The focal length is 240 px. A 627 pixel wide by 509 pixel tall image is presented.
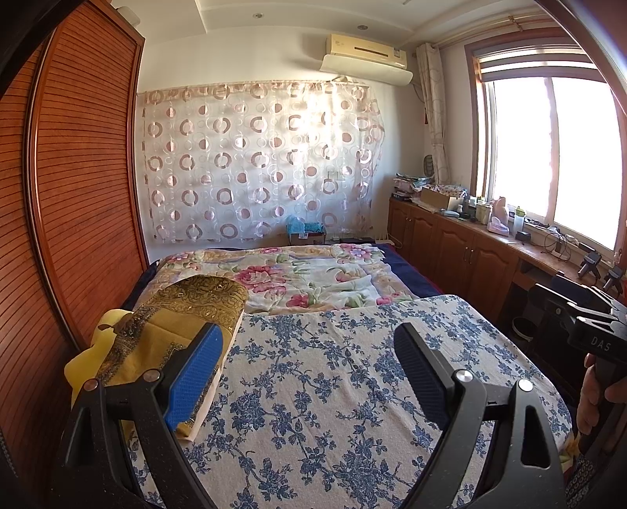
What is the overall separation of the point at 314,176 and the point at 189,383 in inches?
83.62

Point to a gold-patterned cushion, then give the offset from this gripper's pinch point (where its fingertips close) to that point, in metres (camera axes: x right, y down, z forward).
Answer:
[184, 313], offset (-0.198, 0.046, 0.215)

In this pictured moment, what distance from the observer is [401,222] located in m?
2.16

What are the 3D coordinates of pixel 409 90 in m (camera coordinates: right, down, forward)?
(1.039, -1.777, 1.854)

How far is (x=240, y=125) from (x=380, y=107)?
131.3 centimetres

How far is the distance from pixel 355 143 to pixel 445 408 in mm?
2264

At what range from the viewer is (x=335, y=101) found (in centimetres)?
178.9

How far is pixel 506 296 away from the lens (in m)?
1.08

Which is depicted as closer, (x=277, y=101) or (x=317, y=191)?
(x=277, y=101)

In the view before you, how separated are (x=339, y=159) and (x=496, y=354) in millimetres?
2010

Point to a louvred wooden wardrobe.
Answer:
(78, 195)

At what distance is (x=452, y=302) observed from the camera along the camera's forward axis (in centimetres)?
50.4

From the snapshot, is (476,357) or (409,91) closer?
(476,357)

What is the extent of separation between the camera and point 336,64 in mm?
1522

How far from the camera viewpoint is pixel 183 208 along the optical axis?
185.9cm

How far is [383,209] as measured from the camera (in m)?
2.33

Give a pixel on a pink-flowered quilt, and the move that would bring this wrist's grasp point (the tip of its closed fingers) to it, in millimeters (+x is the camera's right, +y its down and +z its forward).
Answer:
[298,278], offset (-47, 38, 1020)

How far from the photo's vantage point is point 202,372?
0.08 meters

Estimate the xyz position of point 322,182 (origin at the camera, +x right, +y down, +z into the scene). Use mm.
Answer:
(125, -722, 2072)

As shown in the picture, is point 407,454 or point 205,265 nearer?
point 407,454
